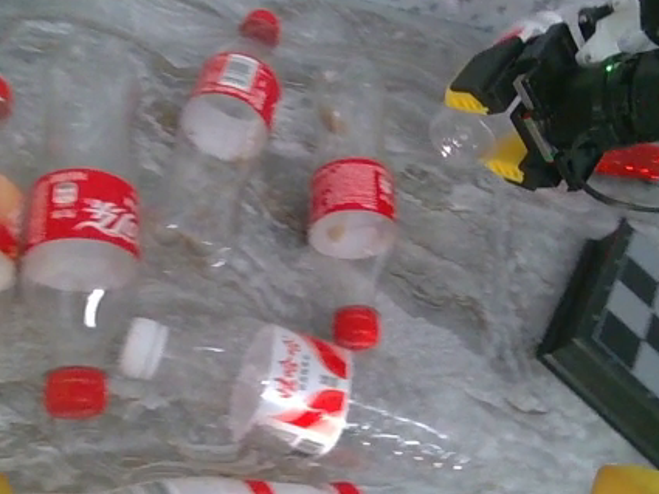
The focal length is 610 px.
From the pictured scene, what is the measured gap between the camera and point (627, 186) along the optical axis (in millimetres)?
705

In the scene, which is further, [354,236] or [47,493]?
[354,236]

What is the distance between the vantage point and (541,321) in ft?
1.74

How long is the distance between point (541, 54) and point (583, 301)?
8.34 inches

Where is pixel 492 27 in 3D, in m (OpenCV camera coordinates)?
(0.198, -0.269, 0.770)

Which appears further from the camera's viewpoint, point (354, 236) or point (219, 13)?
point (219, 13)

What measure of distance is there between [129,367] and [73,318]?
0.04 meters

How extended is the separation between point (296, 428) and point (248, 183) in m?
0.20

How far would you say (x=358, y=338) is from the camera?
1.260ft

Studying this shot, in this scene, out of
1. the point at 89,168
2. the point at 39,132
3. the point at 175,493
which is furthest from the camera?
the point at 39,132

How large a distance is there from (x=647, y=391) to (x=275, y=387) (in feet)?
1.06

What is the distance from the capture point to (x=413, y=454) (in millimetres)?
404

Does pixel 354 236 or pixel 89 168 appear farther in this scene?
pixel 354 236

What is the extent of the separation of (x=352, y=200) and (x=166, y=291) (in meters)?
0.14

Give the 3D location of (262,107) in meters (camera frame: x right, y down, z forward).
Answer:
(-0.046, -0.096, 0.423)

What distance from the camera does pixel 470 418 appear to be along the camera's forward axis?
441 mm

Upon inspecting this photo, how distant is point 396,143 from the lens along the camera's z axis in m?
0.56

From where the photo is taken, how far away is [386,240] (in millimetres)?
428

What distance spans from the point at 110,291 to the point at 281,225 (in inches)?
6.34

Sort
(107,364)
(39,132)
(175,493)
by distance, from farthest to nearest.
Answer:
(39,132) → (107,364) → (175,493)

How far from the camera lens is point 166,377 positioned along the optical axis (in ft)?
1.16

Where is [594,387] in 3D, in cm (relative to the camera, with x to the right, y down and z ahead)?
(21.0, 11.3, 49.1)

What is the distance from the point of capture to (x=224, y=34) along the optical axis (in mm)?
528
